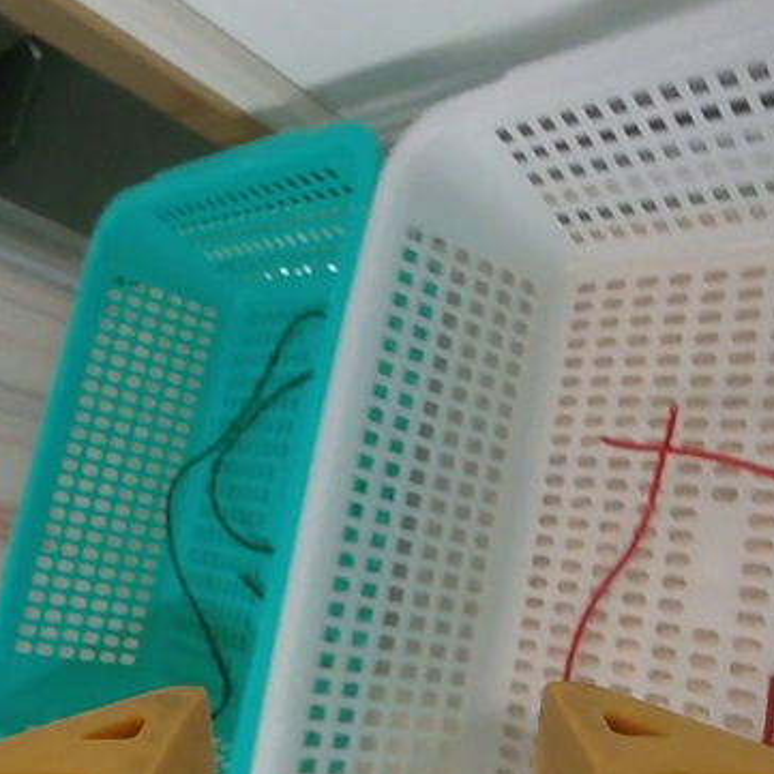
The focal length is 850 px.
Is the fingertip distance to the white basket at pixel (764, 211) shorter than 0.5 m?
Yes.

